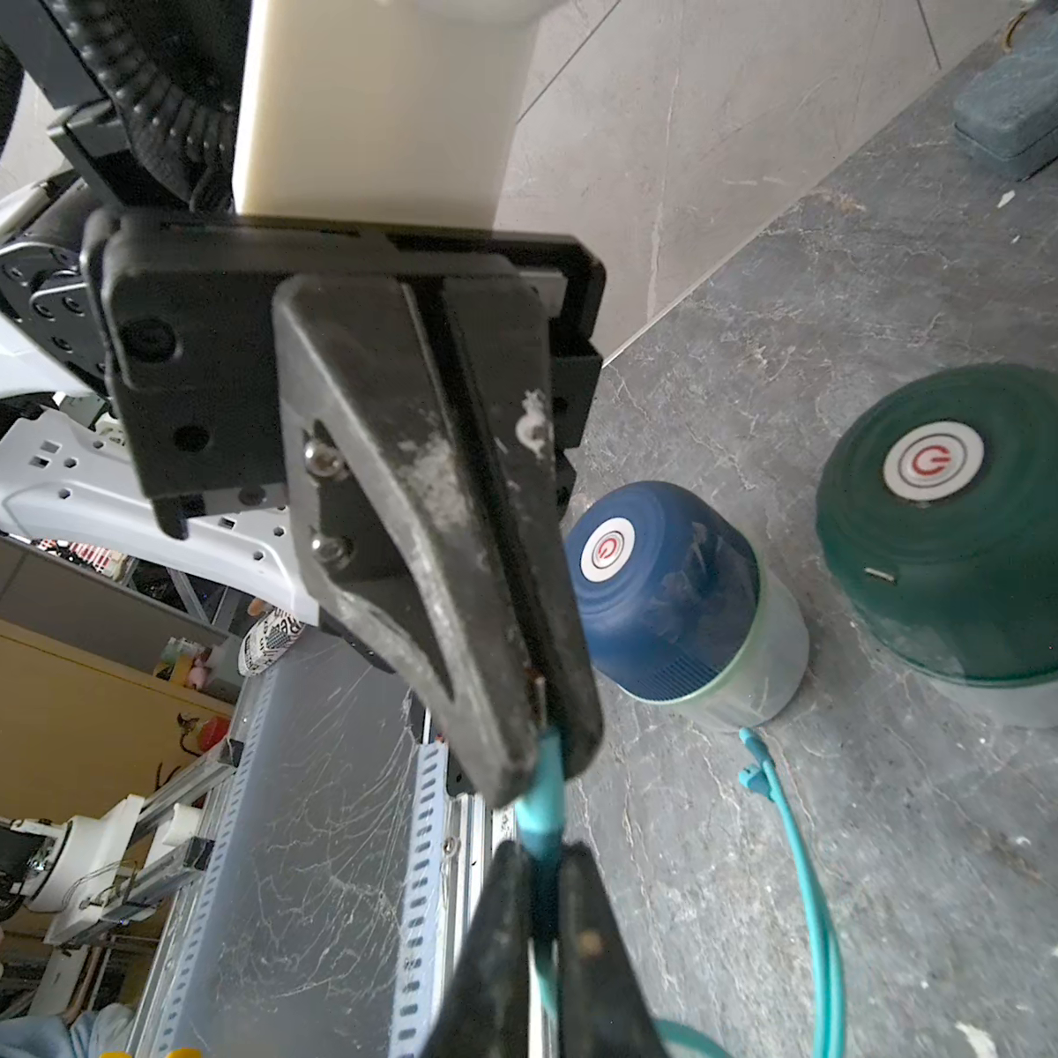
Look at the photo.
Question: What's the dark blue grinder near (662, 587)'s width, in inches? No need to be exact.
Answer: 3

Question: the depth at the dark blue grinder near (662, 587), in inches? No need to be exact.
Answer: 9

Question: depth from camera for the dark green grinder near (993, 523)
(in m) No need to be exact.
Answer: 0.16

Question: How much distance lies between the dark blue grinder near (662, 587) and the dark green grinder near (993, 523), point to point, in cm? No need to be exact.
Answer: 11

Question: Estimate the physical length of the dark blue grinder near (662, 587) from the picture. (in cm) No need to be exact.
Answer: 13

